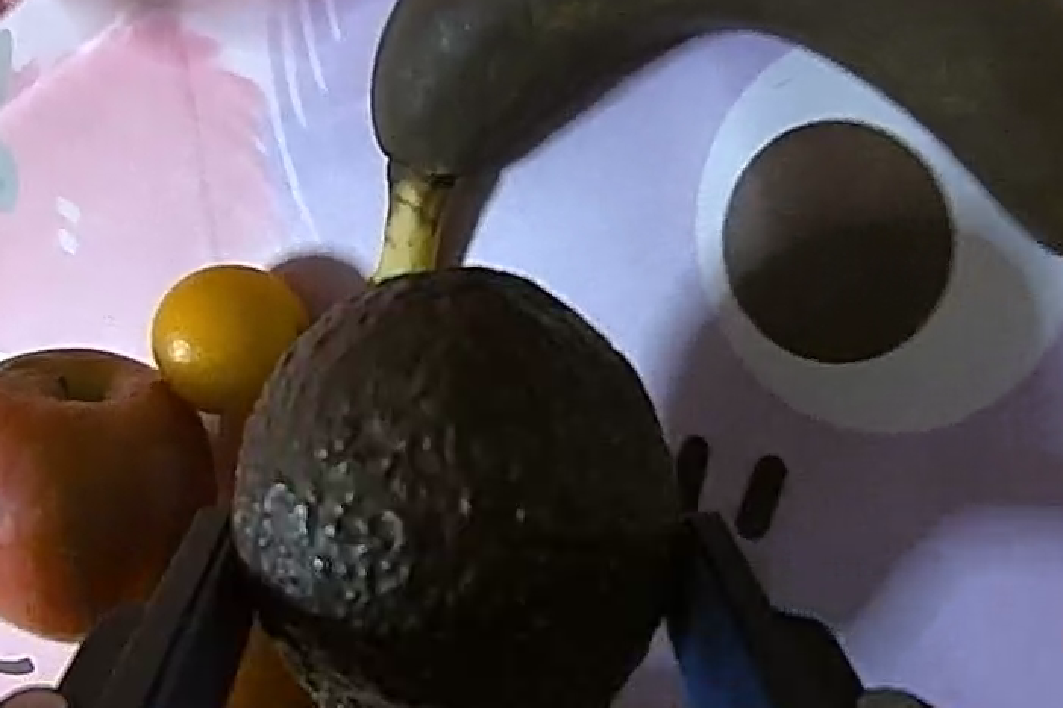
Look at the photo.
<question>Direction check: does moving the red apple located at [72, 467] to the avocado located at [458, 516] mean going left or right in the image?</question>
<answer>right</answer>
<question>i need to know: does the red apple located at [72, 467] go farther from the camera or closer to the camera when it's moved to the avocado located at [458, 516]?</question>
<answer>closer</answer>
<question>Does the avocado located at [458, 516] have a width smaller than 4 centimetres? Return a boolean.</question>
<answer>False</answer>
